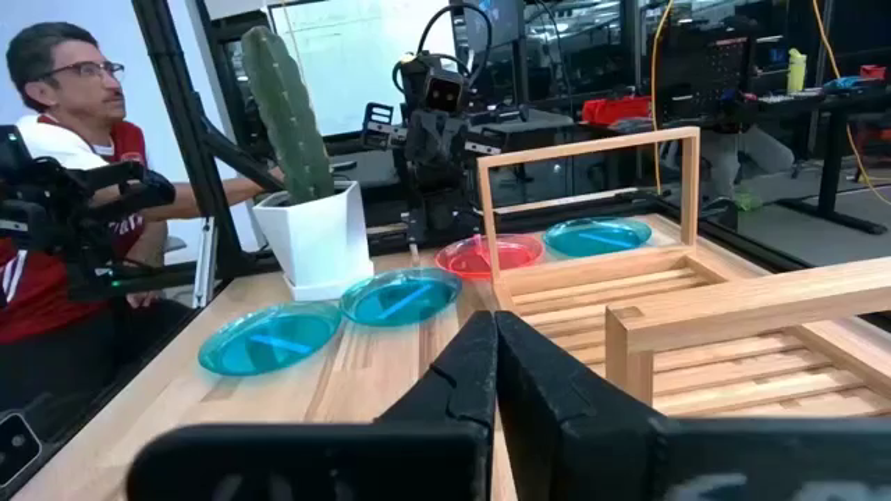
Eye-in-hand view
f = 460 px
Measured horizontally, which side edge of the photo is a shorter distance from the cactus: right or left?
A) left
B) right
A) left
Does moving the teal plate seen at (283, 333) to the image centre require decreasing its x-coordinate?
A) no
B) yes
A) no
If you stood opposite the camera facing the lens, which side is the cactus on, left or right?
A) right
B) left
A) right
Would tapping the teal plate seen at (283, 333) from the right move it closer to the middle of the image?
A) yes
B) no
B) no
